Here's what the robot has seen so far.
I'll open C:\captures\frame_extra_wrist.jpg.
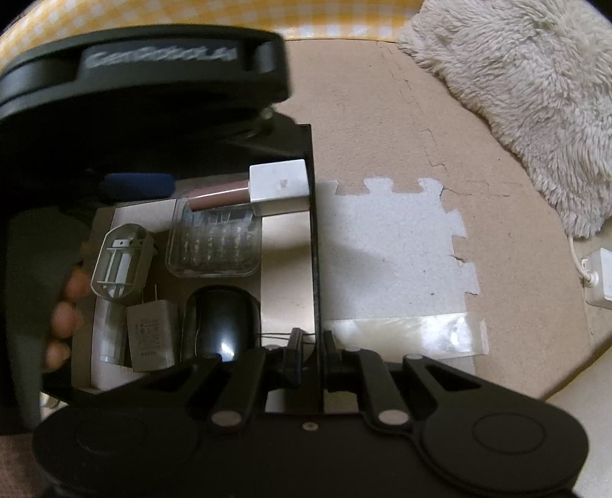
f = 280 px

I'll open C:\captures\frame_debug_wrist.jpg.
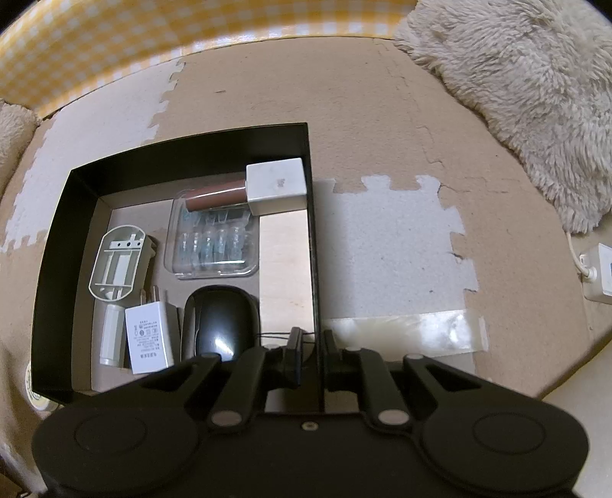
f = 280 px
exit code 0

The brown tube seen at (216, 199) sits 185 mm from the camera.
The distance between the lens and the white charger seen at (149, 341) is 161 mm.
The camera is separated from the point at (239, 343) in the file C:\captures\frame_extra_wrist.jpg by 157 mm.
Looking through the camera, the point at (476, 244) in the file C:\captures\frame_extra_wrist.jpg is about 206 mm away.
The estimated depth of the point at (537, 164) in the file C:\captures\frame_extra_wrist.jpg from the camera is 209 mm.
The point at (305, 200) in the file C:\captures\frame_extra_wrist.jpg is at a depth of 187 mm.
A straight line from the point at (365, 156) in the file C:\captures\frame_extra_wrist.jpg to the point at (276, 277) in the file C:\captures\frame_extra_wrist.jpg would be 135 mm long.
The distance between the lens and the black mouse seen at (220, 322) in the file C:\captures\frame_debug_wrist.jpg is 160 mm.
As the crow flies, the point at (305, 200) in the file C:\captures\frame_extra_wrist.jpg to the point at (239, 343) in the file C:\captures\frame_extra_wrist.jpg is 100 mm.
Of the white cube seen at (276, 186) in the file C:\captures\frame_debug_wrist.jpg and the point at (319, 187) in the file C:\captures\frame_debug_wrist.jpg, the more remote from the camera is the point at (319, 187) in the file C:\captures\frame_debug_wrist.jpg.
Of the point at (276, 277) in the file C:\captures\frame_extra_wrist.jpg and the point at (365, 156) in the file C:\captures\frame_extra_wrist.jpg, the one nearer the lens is the point at (276, 277) in the file C:\captures\frame_extra_wrist.jpg.
